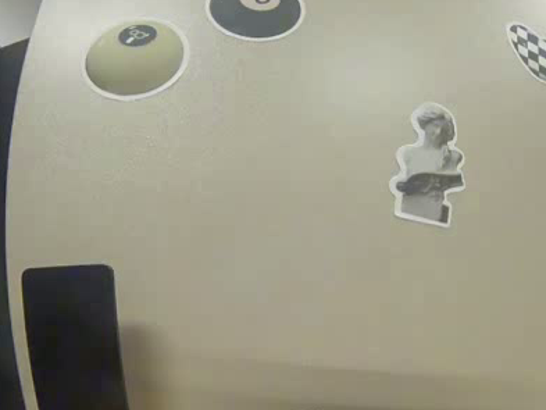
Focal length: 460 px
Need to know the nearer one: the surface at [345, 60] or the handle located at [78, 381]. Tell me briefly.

The handle located at [78, 381] sits closer.

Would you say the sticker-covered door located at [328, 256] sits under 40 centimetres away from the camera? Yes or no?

Yes

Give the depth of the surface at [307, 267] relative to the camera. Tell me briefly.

Approximately 16.0 centimetres.

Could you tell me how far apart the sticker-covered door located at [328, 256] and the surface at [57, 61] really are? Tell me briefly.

14.6 centimetres

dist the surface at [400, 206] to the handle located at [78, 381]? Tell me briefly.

They're about 14.4 centimetres apart.

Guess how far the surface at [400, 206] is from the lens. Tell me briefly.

Approximately 17.1 centimetres.

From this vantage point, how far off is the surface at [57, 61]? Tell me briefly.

About 16.5 centimetres.

